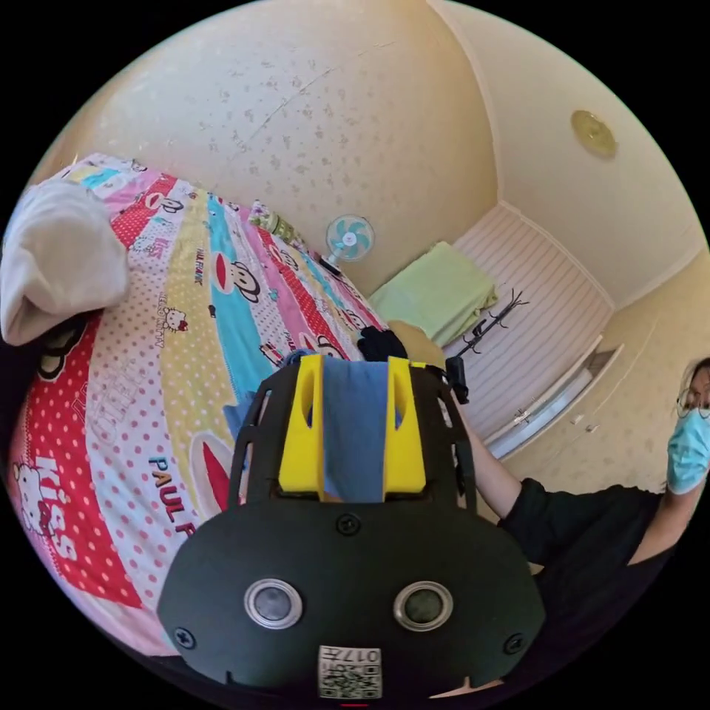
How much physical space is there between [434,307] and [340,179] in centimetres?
161.1

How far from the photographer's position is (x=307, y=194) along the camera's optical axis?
4.065 ft

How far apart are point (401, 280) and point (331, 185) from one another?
1393mm

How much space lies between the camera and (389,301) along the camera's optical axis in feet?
7.92

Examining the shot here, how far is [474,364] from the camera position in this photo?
2.25m

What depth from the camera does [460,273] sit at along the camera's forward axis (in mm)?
2181

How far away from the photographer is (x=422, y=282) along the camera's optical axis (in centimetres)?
230.9

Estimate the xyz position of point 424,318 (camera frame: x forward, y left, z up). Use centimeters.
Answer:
(225.6, -71.5, 48.8)

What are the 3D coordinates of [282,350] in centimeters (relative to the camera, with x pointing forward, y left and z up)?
(53.5, 20.8, 3.1)

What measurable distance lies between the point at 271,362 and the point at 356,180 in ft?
5.59

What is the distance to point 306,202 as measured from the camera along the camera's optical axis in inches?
50.76

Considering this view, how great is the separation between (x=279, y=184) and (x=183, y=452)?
5.405ft

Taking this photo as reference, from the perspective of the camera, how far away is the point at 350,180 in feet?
4.25

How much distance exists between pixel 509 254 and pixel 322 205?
2380mm

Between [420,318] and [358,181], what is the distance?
5.015ft

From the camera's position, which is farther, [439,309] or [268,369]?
[439,309]

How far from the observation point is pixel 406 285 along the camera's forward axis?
7.768ft

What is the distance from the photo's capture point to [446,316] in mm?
2183

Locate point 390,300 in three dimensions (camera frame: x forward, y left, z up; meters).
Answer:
(2.407, -0.359, 0.728)
